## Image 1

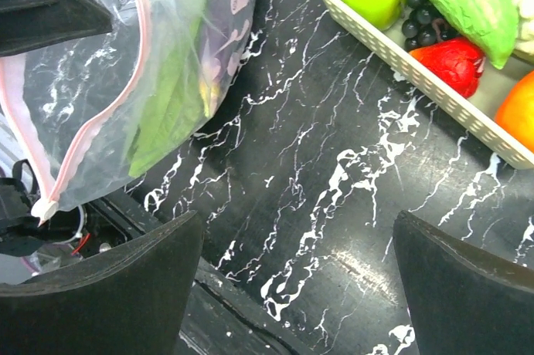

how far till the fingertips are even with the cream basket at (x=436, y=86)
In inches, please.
6.6 inches.
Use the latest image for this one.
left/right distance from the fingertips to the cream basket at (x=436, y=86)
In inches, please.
4.9 inches right.
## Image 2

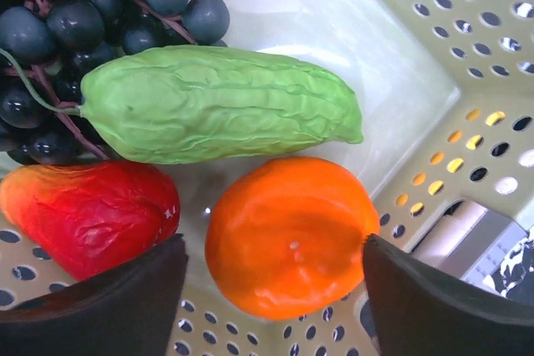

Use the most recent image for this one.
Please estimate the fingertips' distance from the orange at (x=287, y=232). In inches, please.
0.5 inches.
